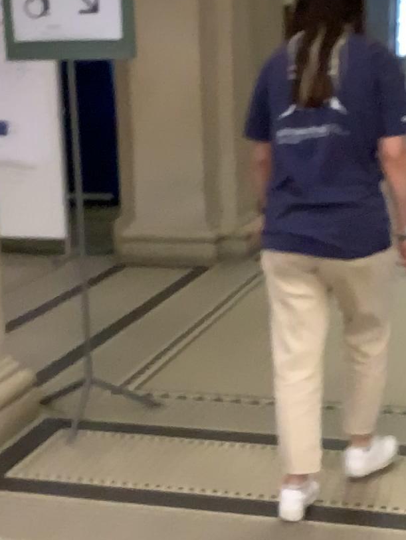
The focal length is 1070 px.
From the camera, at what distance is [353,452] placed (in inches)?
141

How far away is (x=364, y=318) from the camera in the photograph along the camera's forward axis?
336 centimetres

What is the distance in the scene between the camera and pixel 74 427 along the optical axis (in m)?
4.18

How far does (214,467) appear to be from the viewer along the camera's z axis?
376cm

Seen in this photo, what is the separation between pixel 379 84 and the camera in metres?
3.11

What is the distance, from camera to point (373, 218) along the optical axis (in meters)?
3.13
